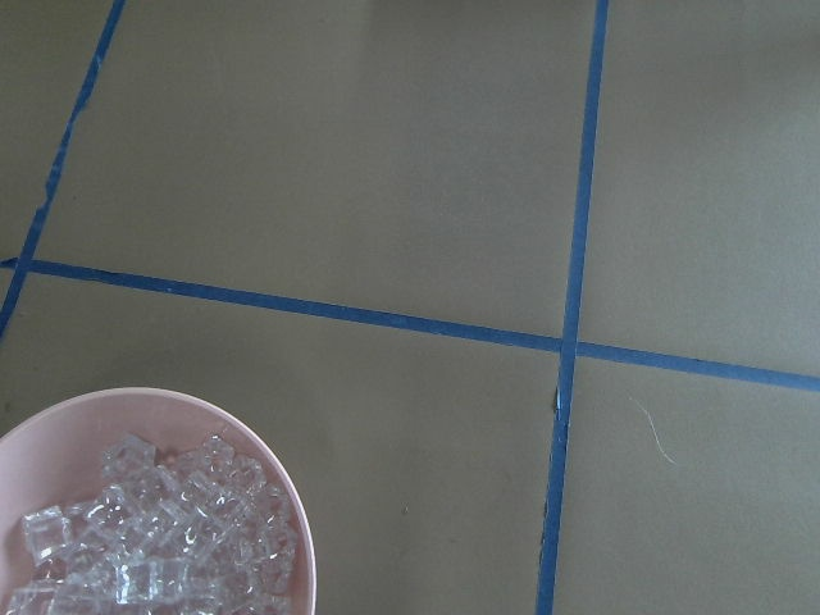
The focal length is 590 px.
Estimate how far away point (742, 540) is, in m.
0.379
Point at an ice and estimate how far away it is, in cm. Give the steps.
Location: (46, 531)
Opposite edges: (40, 510), (55, 554)
Apparent size = √((55 - 40)² + (554 - 510)²) = 46 px
Real size ≈ 2.7 cm
Distance from the camera = focal length · real size / apparent size = 590 · 2.7 / 46 = 34.6 cm
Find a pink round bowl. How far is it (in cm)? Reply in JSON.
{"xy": [49, 454], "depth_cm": 33.5}
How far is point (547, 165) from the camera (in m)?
0.452
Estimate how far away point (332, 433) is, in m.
0.401
